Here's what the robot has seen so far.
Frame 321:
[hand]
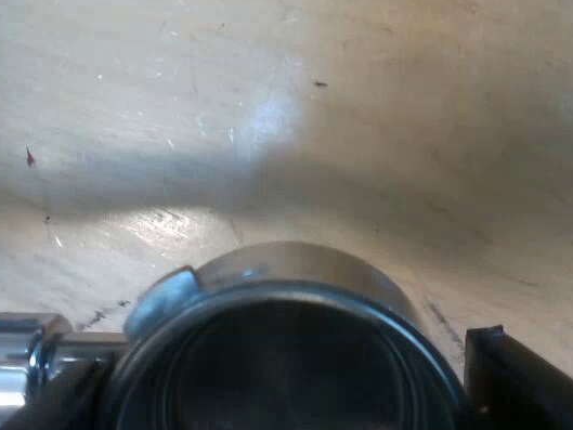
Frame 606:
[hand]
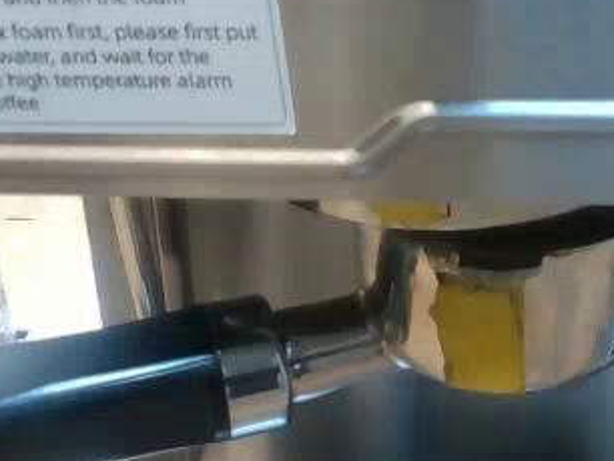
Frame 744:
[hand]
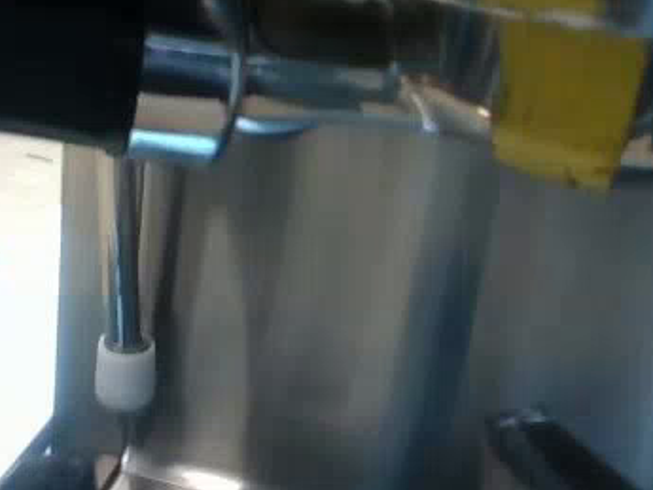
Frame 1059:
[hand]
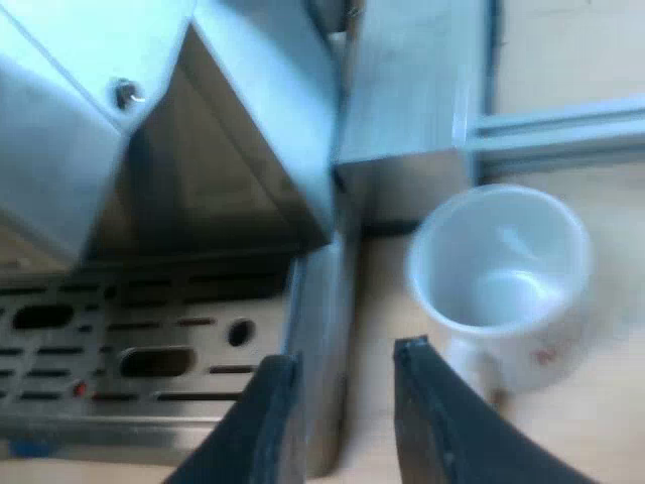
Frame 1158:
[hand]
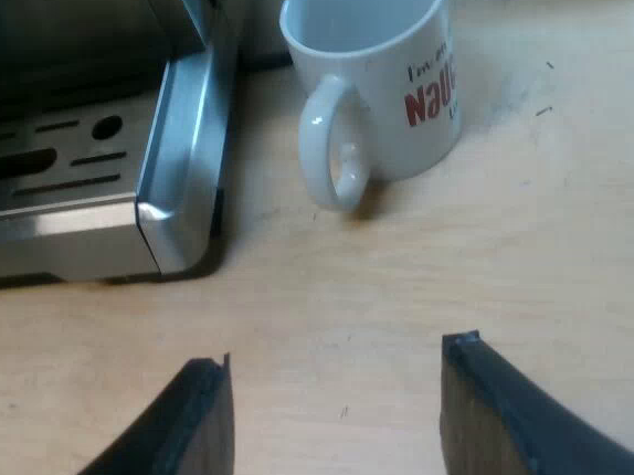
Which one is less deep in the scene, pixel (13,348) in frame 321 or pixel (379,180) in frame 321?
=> Pixel (13,348) in frame 321.
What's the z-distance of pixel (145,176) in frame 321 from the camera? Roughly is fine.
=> Approx. 228 millimetres.
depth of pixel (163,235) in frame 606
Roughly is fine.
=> Approx. 318 millimetres.
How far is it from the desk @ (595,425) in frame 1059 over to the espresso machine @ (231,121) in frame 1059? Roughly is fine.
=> Approx. 247 millimetres.
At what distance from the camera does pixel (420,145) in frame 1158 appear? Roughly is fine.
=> Approx. 362 millimetres.
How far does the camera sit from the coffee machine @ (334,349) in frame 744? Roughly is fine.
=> Approx. 242 millimetres.
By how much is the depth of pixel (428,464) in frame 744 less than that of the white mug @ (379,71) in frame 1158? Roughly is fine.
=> 65 millimetres.
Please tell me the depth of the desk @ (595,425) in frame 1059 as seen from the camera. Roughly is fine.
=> Approx. 332 millimetres.
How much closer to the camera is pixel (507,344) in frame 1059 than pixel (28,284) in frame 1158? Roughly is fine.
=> 125 millimetres.
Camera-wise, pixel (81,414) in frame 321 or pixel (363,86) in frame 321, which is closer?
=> Pixel (81,414) in frame 321.
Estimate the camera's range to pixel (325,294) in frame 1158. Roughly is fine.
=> Approx. 350 millimetres.
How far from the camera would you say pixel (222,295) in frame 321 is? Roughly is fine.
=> Approx. 101 millimetres.
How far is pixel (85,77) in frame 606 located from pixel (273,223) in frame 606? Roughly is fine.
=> Approx. 147 millimetres.
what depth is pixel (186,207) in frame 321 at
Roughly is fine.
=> Approx. 229 millimetres.
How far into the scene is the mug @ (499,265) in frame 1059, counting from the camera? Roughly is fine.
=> Approx. 356 millimetres.
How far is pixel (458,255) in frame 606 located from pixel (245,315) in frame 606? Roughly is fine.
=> Approx. 48 millimetres.
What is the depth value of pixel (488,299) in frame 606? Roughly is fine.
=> Approx. 227 millimetres.
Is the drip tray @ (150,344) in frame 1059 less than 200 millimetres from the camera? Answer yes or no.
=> No.
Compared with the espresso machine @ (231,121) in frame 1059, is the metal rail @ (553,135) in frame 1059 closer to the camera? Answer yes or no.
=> No.
